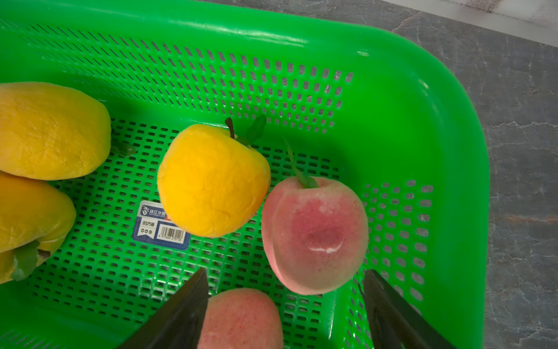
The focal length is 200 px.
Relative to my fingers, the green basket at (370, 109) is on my right.
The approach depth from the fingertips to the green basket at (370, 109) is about 6.6 cm.
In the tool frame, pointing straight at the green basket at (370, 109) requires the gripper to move up.
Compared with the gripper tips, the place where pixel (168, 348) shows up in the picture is lower.
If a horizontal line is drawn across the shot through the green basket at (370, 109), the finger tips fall below it.
